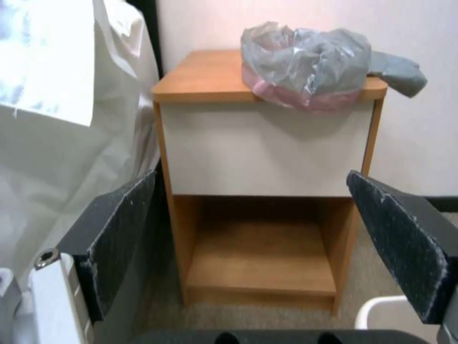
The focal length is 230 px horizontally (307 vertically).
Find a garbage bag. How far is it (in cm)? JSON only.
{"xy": [301, 68], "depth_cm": 31.1}
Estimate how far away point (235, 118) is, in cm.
39.7
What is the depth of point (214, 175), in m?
0.445
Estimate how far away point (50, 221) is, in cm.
21.3
